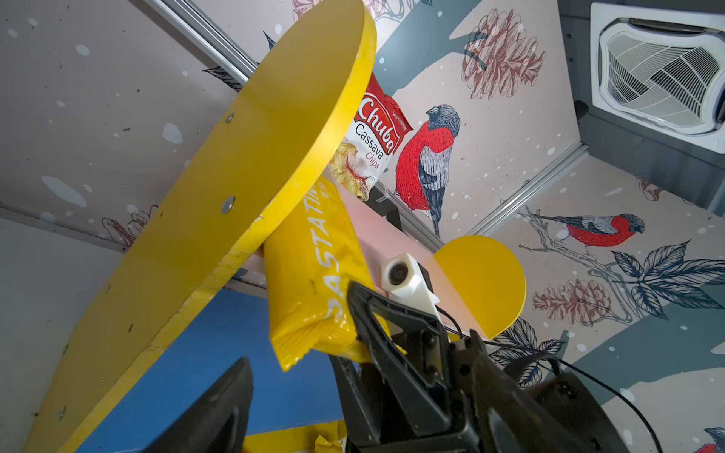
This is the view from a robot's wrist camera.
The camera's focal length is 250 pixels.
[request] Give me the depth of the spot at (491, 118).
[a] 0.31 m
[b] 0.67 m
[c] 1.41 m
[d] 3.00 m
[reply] b
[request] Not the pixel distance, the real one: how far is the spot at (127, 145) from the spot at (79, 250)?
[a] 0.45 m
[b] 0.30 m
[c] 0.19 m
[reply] c
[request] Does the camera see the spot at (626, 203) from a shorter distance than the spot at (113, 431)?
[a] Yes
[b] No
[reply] b
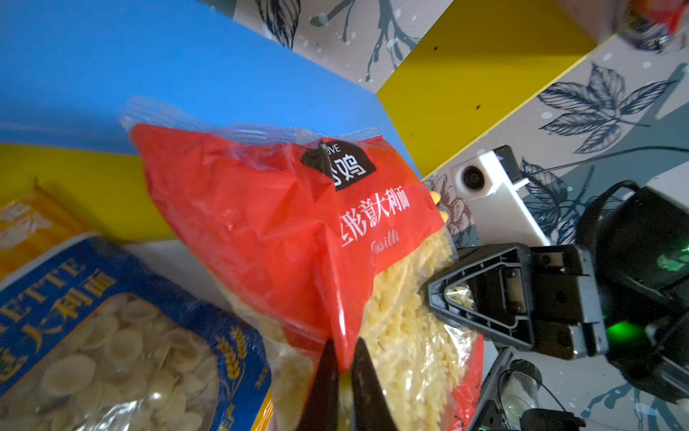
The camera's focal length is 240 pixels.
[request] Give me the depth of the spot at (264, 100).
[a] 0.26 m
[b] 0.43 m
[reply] a
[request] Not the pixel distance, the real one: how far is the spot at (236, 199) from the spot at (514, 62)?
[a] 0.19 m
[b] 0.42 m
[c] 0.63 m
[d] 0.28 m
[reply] b
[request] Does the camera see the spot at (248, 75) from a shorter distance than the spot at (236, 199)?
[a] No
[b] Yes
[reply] a
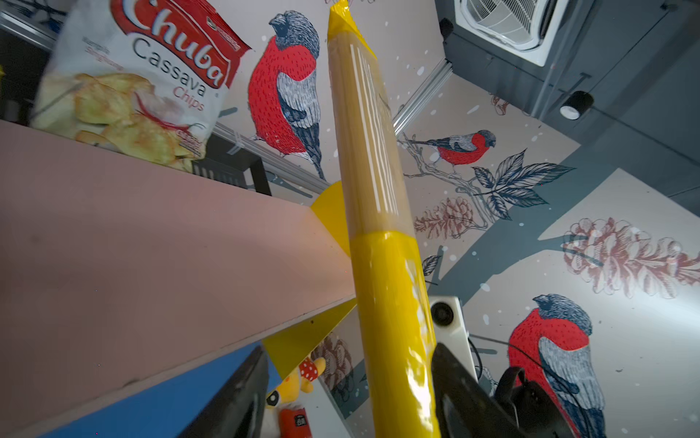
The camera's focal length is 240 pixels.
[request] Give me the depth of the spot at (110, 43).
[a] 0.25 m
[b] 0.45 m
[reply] a
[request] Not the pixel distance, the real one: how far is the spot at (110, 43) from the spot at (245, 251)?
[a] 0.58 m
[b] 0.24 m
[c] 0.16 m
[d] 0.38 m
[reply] b
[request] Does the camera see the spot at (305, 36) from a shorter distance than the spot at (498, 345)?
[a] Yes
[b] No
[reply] a
